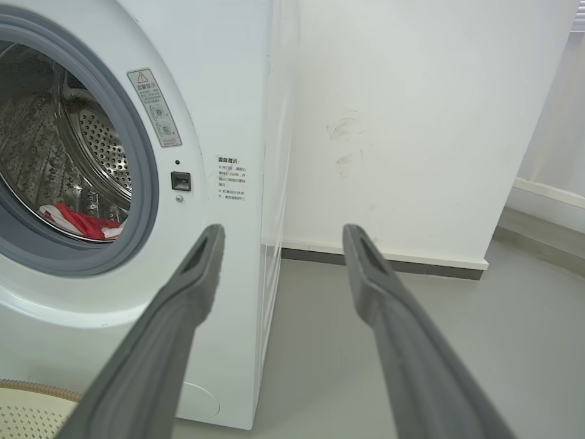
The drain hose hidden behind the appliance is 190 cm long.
(1) In the actual world, the clothes at [80, 221] are how far from the spot at pixel [143, 355], in centimetres?
Solution: 59.2 cm.
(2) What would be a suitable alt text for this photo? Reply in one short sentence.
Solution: Two grey gripper fingers reach toward the floor beside an open white washing machine with red and white cloth inside.
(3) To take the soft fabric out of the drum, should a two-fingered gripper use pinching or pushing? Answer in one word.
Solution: Pinching
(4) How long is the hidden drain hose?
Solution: 190 cm
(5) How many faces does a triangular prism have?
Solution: Five faces
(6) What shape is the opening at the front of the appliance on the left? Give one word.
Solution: Round
(7) which is deeper the spot at pixel [373, 88] or the clothes at [80, 221]
Solution: The spot at pixel [373, 88].
